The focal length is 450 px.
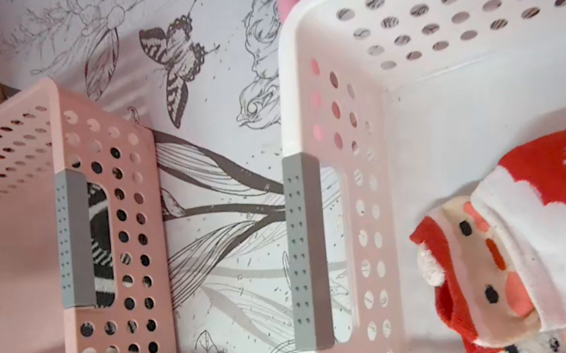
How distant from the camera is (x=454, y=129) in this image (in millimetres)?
242

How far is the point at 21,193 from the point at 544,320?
473 mm

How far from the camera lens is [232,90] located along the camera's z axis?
358 mm

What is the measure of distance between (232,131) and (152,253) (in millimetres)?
103

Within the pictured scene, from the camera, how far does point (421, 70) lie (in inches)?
9.98

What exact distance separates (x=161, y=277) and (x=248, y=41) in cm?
17.4

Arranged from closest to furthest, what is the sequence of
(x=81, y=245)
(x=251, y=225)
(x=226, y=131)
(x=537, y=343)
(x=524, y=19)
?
(x=537, y=343) → (x=524, y=19) → (x=81, y=245) → (x=251, y=225) → (x=226, y=131)

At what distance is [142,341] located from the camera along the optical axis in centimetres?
32.1

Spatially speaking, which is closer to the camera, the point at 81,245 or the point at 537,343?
the point at 537,343

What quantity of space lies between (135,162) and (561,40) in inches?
11.75

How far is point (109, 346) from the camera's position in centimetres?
30.6

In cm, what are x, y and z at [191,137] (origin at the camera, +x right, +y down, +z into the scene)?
(-6.5, -2.4, 37.5)

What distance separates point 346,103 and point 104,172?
0.188m

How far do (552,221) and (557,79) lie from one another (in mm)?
74

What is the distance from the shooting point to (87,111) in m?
0.349

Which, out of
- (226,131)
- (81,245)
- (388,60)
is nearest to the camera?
(388,60)

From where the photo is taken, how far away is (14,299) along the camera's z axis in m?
0.485

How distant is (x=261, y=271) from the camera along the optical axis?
0.312m

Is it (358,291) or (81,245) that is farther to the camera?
(81,245)

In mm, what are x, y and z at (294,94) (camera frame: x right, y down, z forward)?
(7, -32, 211)

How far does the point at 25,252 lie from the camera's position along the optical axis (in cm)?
48.4

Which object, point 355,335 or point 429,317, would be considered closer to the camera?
point 355,335

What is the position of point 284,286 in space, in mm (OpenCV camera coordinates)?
(2, 69, 298)
